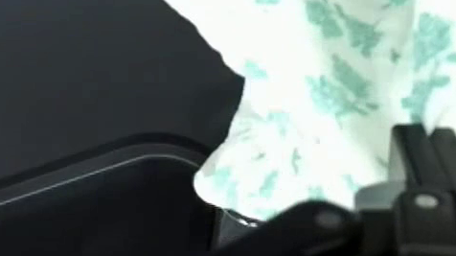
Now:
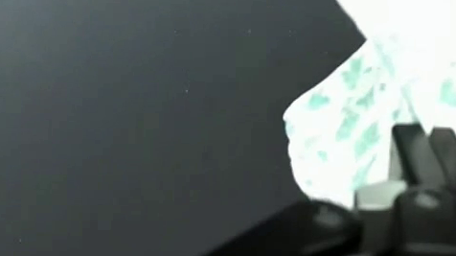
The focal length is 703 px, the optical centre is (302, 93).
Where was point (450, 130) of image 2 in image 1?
moved
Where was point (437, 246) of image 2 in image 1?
on the gripper
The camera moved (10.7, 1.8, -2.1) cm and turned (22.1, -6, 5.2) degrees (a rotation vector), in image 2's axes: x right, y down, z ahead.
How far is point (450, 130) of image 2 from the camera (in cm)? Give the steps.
Same point in image 1: it moved, so can't triangulate
Depth by eye ≈ 16.1 cm
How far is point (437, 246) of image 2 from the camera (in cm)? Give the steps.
Same point in image 1: it moves with the camera, so can't triangulate
Depth by eye ≈ 10.8 cm
